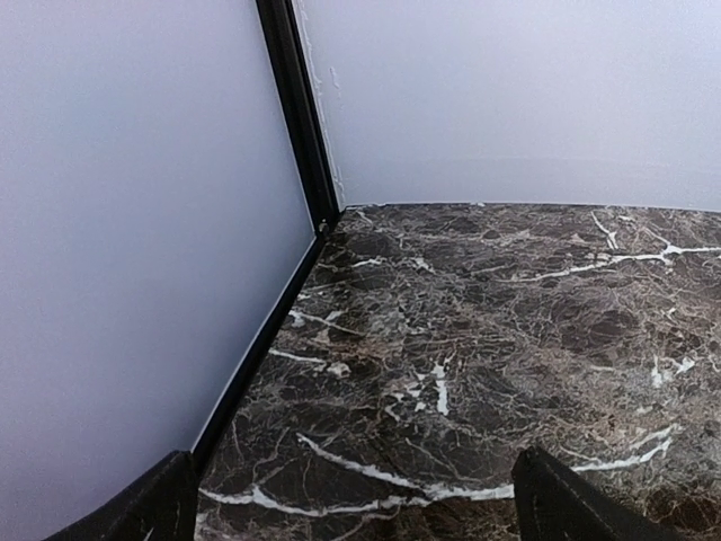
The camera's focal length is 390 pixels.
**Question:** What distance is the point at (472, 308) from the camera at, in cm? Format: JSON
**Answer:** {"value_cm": 28.4}

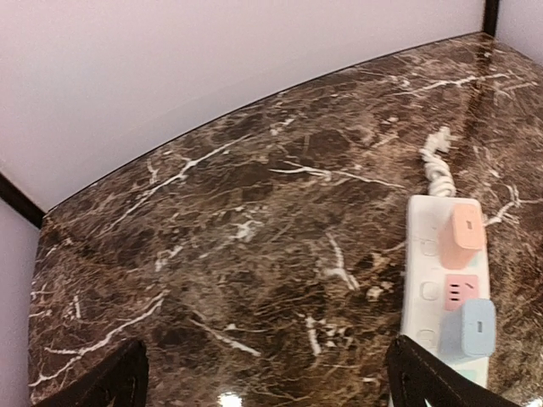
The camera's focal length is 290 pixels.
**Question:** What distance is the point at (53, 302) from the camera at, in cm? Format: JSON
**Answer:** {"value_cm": 35.1}

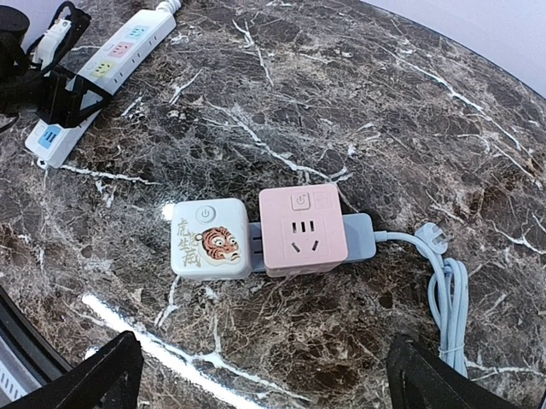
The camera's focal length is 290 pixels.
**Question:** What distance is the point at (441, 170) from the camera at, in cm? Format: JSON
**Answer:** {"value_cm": 30.8}

